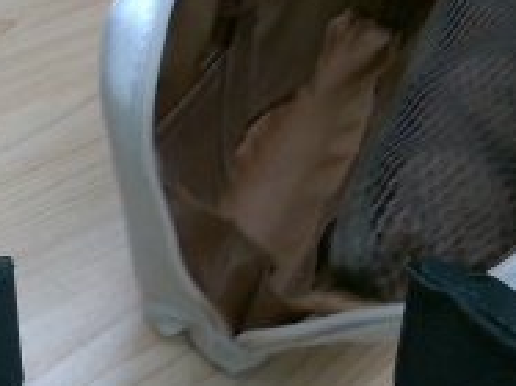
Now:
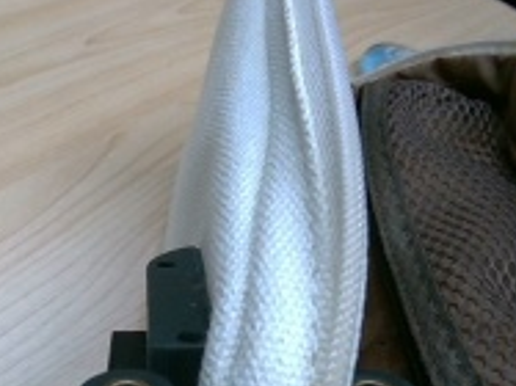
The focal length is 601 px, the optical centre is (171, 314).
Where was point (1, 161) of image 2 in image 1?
hidden
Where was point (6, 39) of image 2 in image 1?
out of view
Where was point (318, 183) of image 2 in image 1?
out of view
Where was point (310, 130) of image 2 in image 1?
out of view
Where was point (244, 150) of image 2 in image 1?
out of view
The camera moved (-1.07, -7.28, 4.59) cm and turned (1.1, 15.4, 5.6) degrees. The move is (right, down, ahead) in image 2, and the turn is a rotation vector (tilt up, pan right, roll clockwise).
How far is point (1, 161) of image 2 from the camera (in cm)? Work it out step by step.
Match in image 1: hidden, so can't triangulate
Estimated depth ≈ 24.4 cm
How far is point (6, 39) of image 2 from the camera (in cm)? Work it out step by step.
Match in image 1: out of view, so can't triangulate
Estimated depth ≈ 29.5 cm
